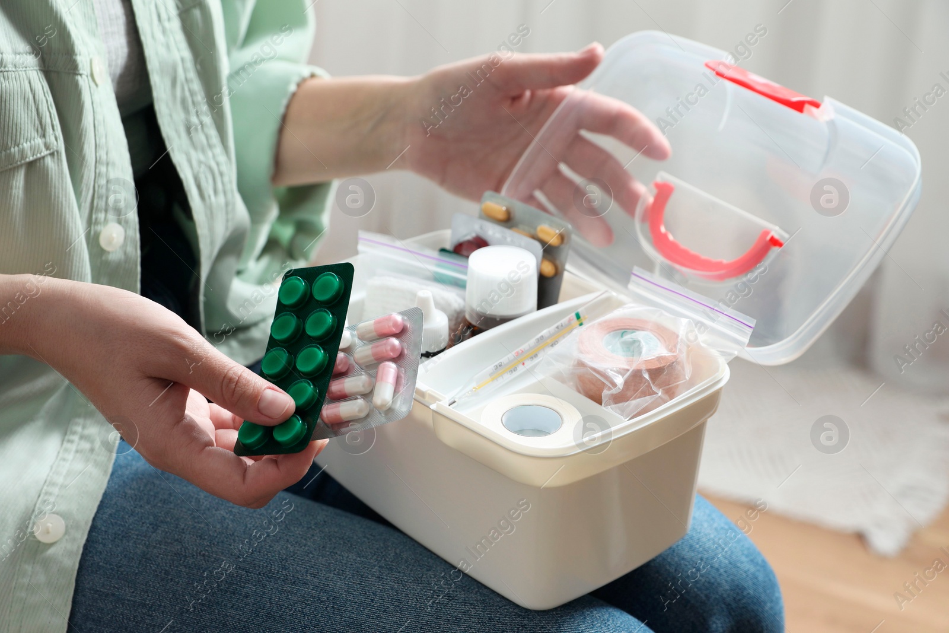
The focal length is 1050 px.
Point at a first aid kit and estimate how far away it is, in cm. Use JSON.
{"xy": [635, 325], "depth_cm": 58.4}
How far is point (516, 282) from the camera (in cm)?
59.0
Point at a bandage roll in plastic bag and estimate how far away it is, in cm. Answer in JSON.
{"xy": [627, 359], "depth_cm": 55.6}
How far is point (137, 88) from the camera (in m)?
0.665
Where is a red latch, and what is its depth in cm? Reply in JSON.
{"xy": [761, 85], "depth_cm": 62.9}
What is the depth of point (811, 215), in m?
0.622
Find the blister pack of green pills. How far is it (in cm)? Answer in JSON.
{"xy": [301, 356], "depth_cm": 51.8}
